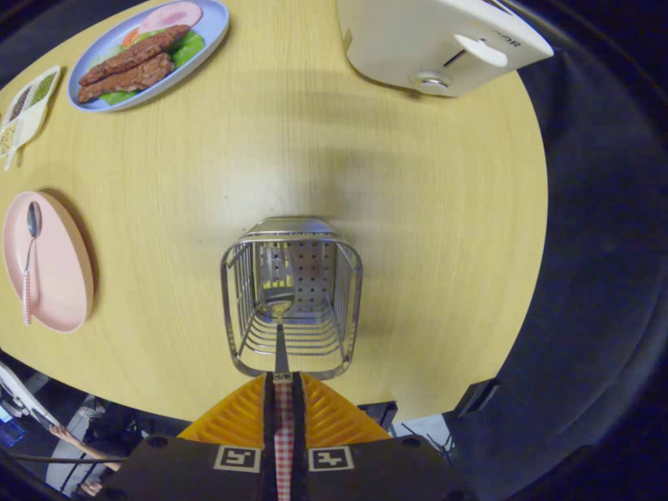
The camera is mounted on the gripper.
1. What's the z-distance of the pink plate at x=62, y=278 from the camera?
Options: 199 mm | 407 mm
199 mm
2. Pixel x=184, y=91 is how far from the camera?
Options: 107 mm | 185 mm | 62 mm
185 mm
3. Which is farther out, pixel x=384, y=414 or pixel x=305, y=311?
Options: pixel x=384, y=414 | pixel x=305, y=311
pixel x=384, y=414
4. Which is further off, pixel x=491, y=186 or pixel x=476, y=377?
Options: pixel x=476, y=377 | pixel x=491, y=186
pixel x=476, y=377
